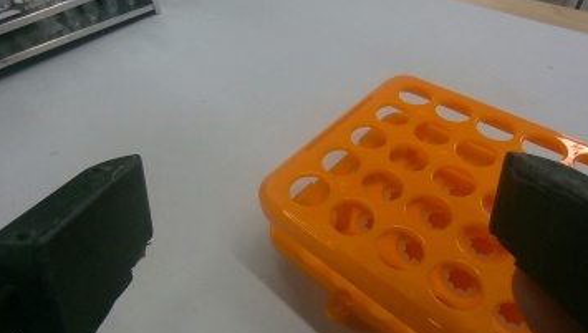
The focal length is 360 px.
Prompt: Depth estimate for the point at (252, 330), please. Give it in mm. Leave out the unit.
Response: 165

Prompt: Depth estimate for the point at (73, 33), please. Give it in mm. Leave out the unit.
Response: 346

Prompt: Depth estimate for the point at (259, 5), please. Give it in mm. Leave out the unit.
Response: 402

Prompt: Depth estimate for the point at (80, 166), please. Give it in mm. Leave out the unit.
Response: 245

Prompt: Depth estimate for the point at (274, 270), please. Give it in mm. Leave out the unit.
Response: 185

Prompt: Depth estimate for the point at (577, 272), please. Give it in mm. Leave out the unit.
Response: 66

